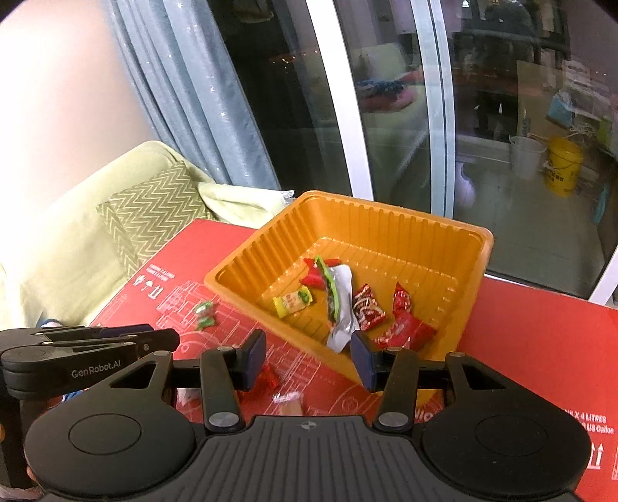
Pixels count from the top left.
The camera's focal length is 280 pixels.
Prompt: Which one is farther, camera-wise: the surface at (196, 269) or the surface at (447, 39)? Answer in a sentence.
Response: Between the surface at (196, 269) and the surface at (447, 39), the object deeper in the scene is the surface at (447, 39).

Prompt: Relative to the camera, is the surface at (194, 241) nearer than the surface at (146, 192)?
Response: Yes.

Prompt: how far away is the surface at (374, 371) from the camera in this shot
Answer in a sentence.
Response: Along the camera's viewing axis, the surface at (374, 371) is 0.096 meters out.

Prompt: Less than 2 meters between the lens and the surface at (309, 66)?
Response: Yes.

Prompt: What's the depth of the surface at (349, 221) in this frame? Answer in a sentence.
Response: The estimated depth of the surface at (349, 221) from the camera is 0.391 meters.

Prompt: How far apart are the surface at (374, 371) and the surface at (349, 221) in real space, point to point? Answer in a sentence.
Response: Going straight from the surface at (374, 371) to the surface at (349, 221) covers 0.313 meters.

